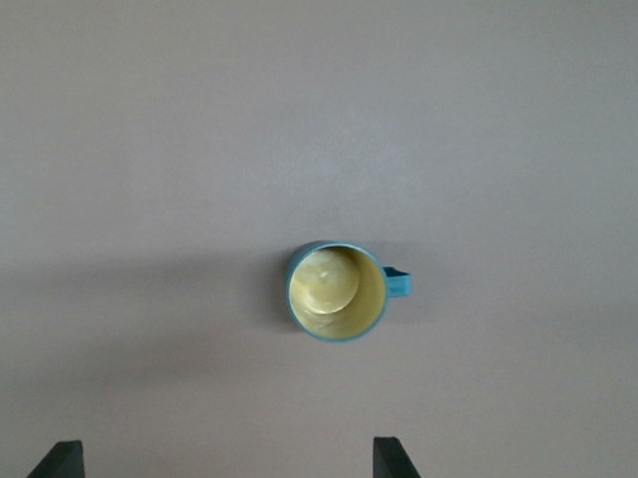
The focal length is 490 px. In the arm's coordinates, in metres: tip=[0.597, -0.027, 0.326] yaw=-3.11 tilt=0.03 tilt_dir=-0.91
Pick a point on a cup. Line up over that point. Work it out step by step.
Cup: pixel (341, 288)
Going straight down, the gripper lands at: (254, 299)
Offset right in the image ~ 0.087 m
Offset up in the image ~ 0.009 m
Image right, in the arm's axes = (cos(yaw), sin(yaw)) = (cos(-3.11), sin(-3.11)) = (-1.000, -0.032)
Image up, in the arm's axes = (-sin(yaw), cos(yaw)) = (0.032, -1.000)
Move = offset right * image right + offset up * image up = 0.087 * (-1.000, -0.032) + 0.009 * (0.032, -1.000) = (-0.087, -0.012) m
New position = tip + move = (0.597, -0.027) + (-0.087, -0.012) = (0.510, -0.039) m
Length of the move = sqrt((-0.087)**2 + (-0.012)**2) = 0.088 m
Already lined up (within 0.02 m)? 0.088 >= 0.02, so no
